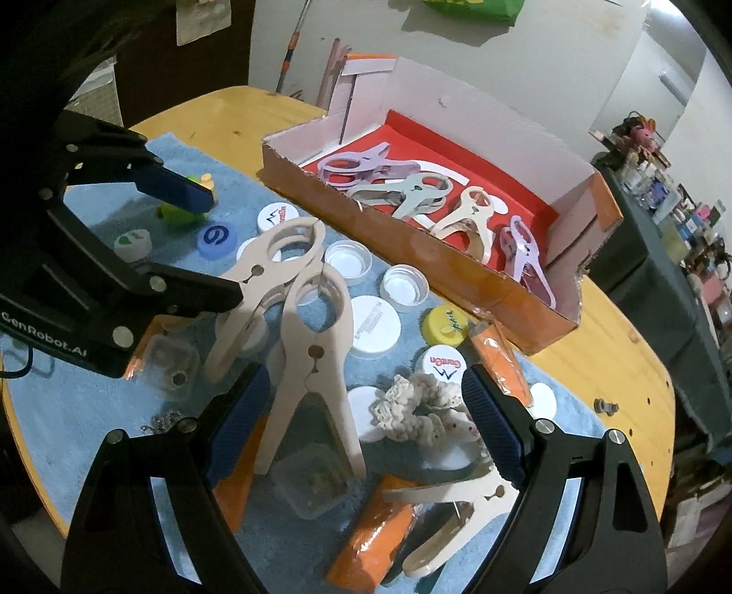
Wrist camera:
Is the spot at pixel (412, 125) less than 40 centimeters away from where the picture was taken? Reply YES or NO. YES.
Can you tell me which is farther away, the spot at pixel (421, 140) or the spot at pixel (298, 324)? Answer in a sentence. That's the spot at pixel (421, 140).
What's the depth to the spot at pixel (372, 421)? Tell me briefly. 13.4 centimeters from the camera.
Between the spot at pixel (298, 324) and the spot at pixel (412, 125), how far is it? Answer in a sentence. I get 30.4 centimeters.
What's the z-distance of the spot at pixel (193, 435) from the camera? Answer in a sentence. The camera is 6.2 centimeters from the spot at pixel (193, 435).
